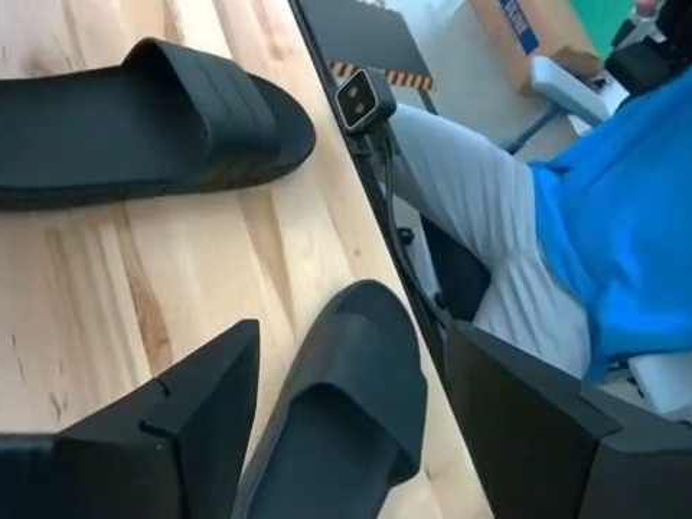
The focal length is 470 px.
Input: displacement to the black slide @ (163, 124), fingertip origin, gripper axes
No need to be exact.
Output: Go 12 cm to the left, 4 cm up and 24 cm forward.
